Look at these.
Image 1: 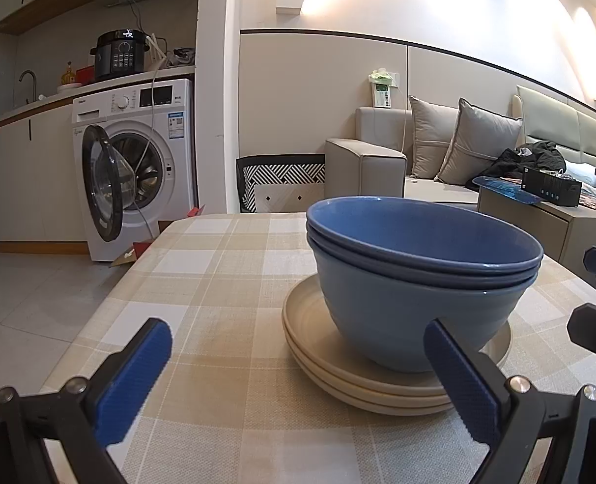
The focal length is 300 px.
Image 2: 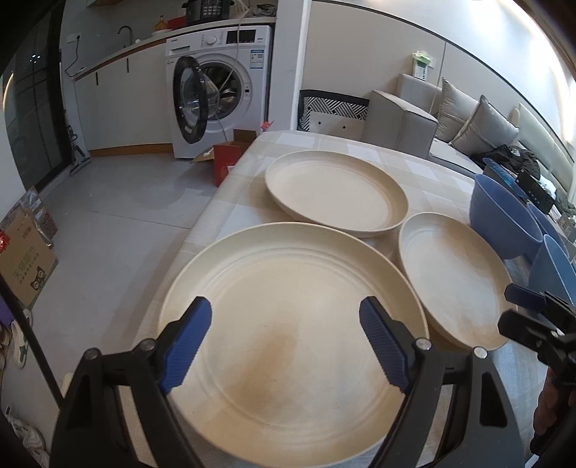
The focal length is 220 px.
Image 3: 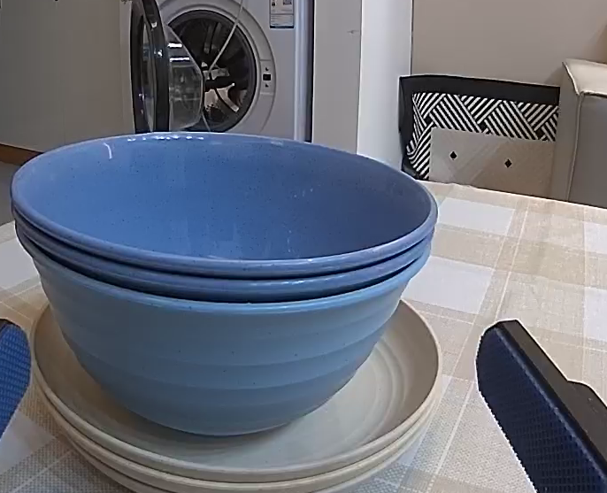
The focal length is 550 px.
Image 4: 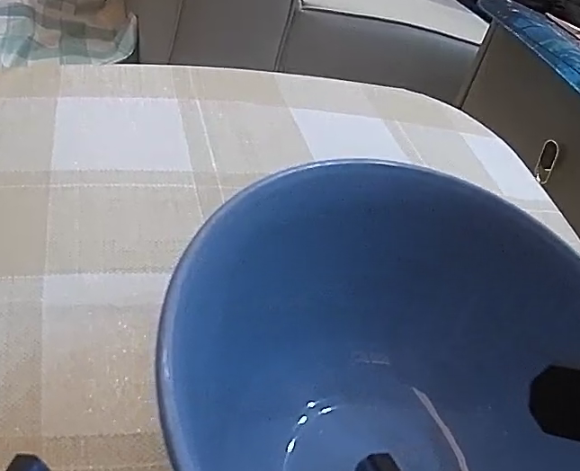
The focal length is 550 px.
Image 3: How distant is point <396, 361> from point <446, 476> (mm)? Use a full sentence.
The vector from point <446, 476> to point <396, 361> has a length of 71 mm.
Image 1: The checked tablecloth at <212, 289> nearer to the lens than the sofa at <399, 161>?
Yes
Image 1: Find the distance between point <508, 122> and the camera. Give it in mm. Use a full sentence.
From the look of it, point <508, 122> is 1244 mm from the camera.
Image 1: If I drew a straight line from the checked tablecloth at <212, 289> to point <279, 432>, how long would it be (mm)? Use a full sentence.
The straight-line distance between the checked tablecloth at <212, 289> and point <279, 432> is 203 mm.
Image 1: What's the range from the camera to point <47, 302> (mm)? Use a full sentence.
From the lens, point <47, 302> is about 950 mm away.
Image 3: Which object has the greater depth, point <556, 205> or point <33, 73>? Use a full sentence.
Ranking point <556, 205> and point <33, 73> by depth, the farther comes out as point <33, 73>.
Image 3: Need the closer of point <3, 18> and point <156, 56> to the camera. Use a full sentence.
Looking at point <3, 18> and point <156, 56>, what sits nearer the lens is point <156, 56>.
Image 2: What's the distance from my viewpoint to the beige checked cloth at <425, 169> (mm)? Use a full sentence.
Measured from the camera, the beige checked cloth at <425, 169> is 431 mm away.
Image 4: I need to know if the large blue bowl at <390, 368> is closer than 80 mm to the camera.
No
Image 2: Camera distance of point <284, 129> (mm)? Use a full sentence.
The distance from the camera to point <284, 129> is 1128 mm.
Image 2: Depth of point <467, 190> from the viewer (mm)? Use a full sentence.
Point <467, 190> appears at a camera distance of 397 mm.
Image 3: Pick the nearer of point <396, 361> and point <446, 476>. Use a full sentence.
Point <396, 361> and point <446, 476> differ in depth, and the closer of them is point <446, 476>.
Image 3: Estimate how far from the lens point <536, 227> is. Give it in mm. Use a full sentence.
Looking through the camera, point <536, 227> is about 490 mm away.
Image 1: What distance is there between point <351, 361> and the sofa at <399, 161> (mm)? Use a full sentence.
Point <351, 361> and the sofa at <399, 161> are 958 mm apart.
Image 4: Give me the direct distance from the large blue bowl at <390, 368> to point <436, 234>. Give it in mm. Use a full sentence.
A string stretched from the large blue bowl at <390, 368> to point <436, 234> would measure 53 mm.
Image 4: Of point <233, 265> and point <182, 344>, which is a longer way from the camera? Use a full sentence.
As for point <233, 265> and point <182, 344>, the farther away is point <233, 265>.
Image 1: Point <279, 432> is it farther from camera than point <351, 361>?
No
